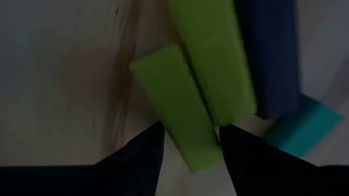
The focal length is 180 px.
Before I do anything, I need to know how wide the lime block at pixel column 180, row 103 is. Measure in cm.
2.4
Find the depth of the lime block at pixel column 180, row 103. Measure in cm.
8.7
